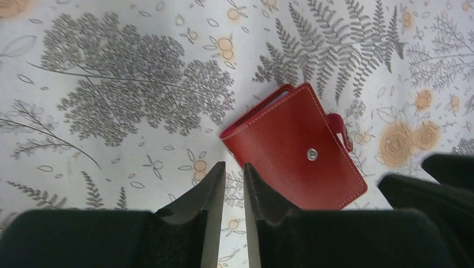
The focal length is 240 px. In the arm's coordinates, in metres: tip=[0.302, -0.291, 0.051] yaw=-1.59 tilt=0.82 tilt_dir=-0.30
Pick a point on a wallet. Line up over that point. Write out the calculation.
Wallet: pixel (281, 138)
Where the gripper would land: (219, 155)
Offset right in the picture ≈ 0.044 m
Offset up in the picture ≈ 0.015 m
Picture right, in the arm's axes = (cos(yaw), sin(yaw)) = (cos(-1.59), sin(-1.59)) = (-0.019, -1.000)
Picture up, in the arm's axes = (-sin(yaw), cos(yaw)) = (1.000, -0.019)
Move = offset right × picture right + offset up × picture up = 0.044 × (-0.019, -1.000) + 0.015 × (1.000, -0.019) = (0.014, -0.044) m
New position = tip + move = (0.302, -0.291) + (0.014, -0.044) = (0.316, -0.335) m
Distance to move = √(0.014² + (-0.044)²) = 0.046 m
Already lined up (within 0.02 m)? 0.046 ≥ 0.02, so no
